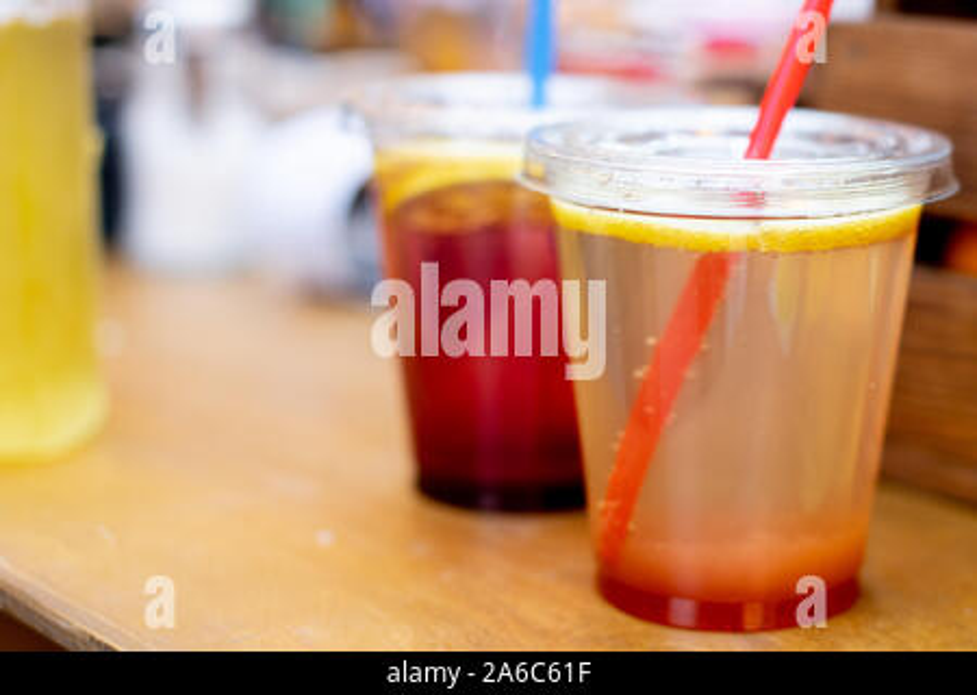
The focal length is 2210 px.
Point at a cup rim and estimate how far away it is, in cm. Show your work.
Position in the image: (734, 181)
Opposite edges: (526, 159), (952, 168)
Span in pixels = sqrt((952 - 526)^2 + (168 - 159)^2) = 426 px
Physical span: about 9.7 cm
Distance = focal length * physical span / span in pixels = 2210 * 9.7 / 426 = 50.3 cm
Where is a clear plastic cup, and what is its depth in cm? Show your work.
Position in the image: (737, 348)
Opposite edges: (728, 626), (745, 109)
Span in pixels = sqrt((745 - 728)^2 + (626 - 109)^2) = 517 px
Physical span: about 11.8 cm
Distance = focal length * physical span / span in pixels = 2210 * 11.8 / 517 = 50.4 cm
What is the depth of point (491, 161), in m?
0.569
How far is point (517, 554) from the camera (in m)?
0.563
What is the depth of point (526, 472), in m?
0.591
